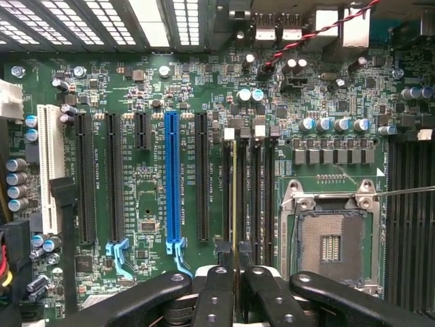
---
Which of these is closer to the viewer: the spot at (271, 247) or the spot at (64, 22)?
spot at (64, 22)

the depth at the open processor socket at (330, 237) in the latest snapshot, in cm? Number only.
20.0

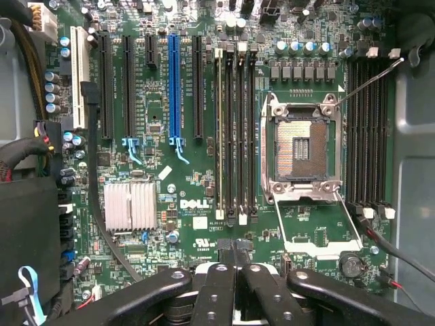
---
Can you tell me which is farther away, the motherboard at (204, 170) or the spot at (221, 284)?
motherboard at (204, 170)

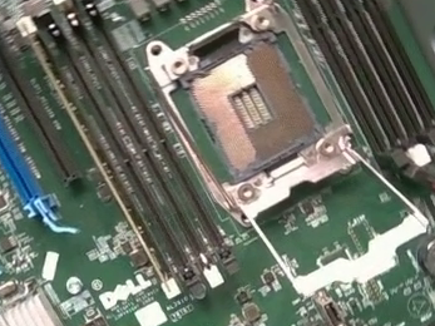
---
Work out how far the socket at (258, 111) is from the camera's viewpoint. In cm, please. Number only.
25.3

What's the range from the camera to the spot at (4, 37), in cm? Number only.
23.9

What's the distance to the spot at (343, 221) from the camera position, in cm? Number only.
25.9

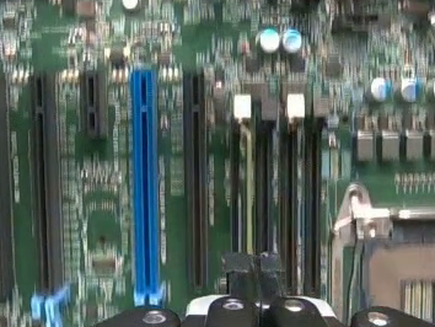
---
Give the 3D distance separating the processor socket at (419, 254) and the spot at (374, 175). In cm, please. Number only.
3.9

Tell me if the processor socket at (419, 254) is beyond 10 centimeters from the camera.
Yes

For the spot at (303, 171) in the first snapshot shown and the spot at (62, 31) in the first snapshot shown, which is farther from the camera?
spot at (303, 171) in the first snapshot shown

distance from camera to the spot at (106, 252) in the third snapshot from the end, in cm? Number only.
25.1

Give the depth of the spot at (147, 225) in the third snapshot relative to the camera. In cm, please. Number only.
24.4

